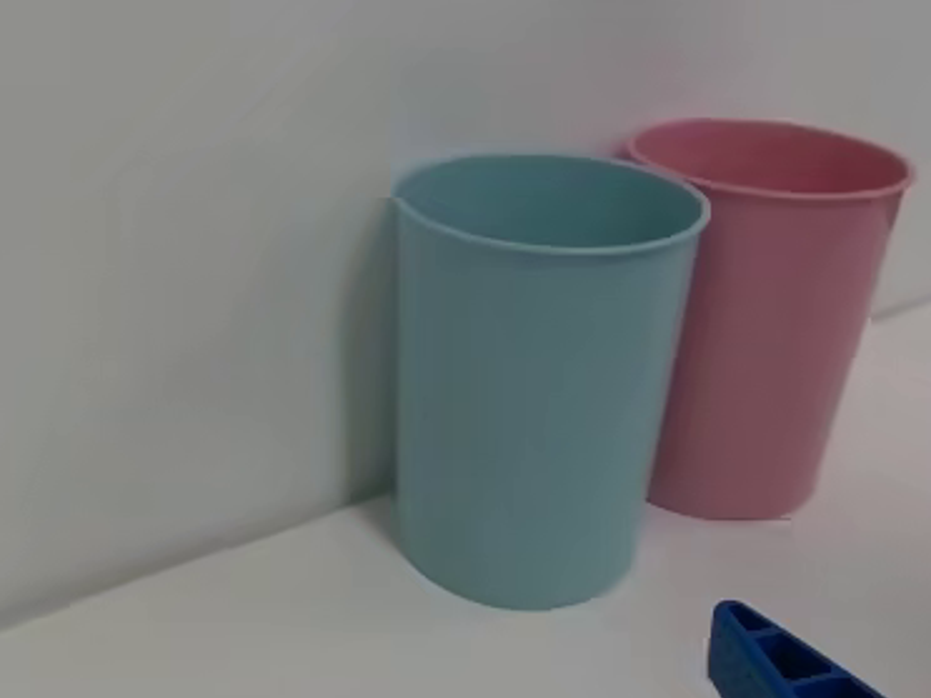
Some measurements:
How long does the light blue bin at (536, 338) measure from end to end (mm)?
Best guess, 265 millimetres.
Can I get the width of the light blue bin at (536, 338) (mm)?
Maybe 143 millimetres.
